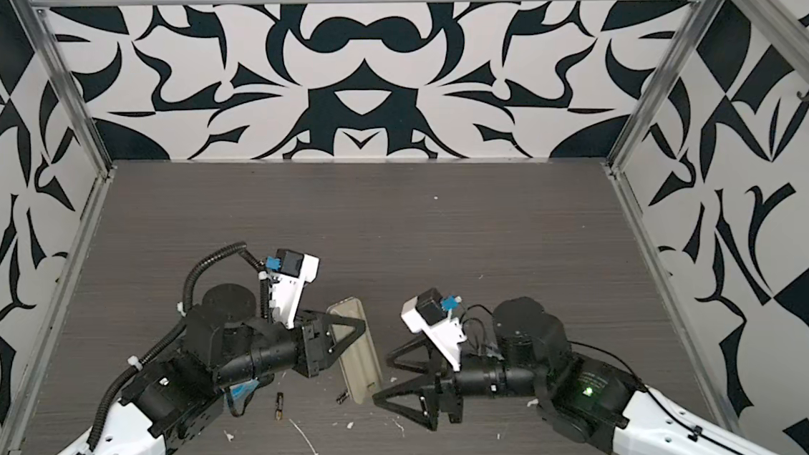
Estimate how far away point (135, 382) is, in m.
0.55
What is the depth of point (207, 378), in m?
0.56
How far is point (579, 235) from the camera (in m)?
1.13
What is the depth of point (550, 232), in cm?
113.1
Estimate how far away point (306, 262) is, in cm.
65.4
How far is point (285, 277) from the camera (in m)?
0.64
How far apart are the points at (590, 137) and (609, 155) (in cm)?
8.7
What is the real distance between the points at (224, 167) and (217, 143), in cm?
5.7
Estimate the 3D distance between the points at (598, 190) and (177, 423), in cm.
105.6
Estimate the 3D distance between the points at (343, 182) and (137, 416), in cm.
78.7
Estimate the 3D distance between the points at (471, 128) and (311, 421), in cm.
71.5
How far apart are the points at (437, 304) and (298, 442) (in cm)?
38.9
